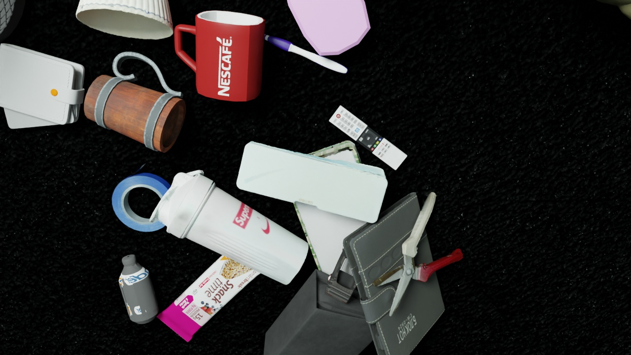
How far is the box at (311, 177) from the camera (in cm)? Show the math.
Opposite edges: (240, 162), (383, 198)
Real size across the view ~ 20.0 cm
Size in the image = sqrt((383 - 240)**2 + (198 - 162)**2) = 147 px
Focal length ~ 450 px
Depth = focal length * real size / size in the image = 450 * 20.0 / 147 = 61.2 cm
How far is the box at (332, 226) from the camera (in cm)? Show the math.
Opposite edges: (321, 148), (331, 272)
Real size across the view ~ 18.7 cm
Size in the image = sqrt((331 - 321)**2 + (272 - 148)**2) = 124 px
Depth = focal length * real size / size in the image = 450 * 18.7 / 124 = 67.9 cm
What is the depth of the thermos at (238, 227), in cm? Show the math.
Opposite edges: (166, 191), (294, 277)
Real size across the view ~ 22.9 cm
Size in the image = sqrt((294 - 166)**2 + (277 - 191)**2) = 154 px
Depth = focal length * real size / size in the image = 450 * 22.9 / 154 = 66.9 cm
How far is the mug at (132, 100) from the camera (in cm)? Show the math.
Opposite edges: (89, 86), (181, 128)
Real size across the view ~ 14.0 cm
Size in the image = sqrt((181 - 89)**2 + (128 - 86)**2) = 101 px
Depth = focal length * real size / size in the image = 450 * 14.0 / 101 = 62.4 cm
